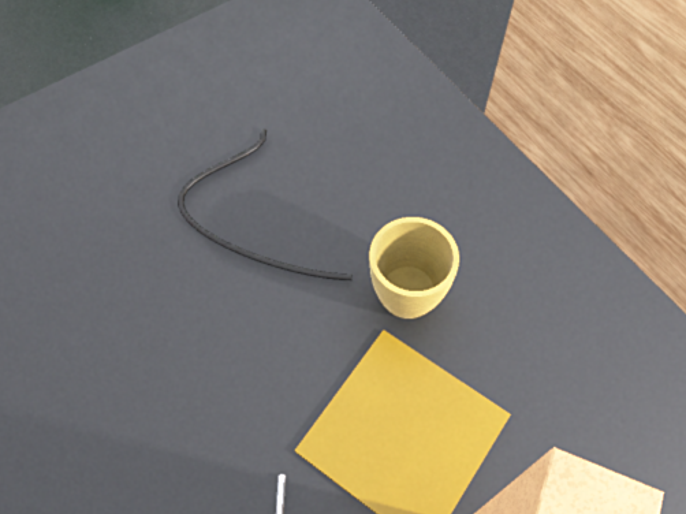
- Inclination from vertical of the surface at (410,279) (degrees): 90 deg
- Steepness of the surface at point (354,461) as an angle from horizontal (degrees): 0 deg
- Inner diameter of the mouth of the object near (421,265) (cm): 5.4 centimetres
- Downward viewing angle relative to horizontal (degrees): 63 deg
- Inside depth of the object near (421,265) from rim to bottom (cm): 5.7 centimetres
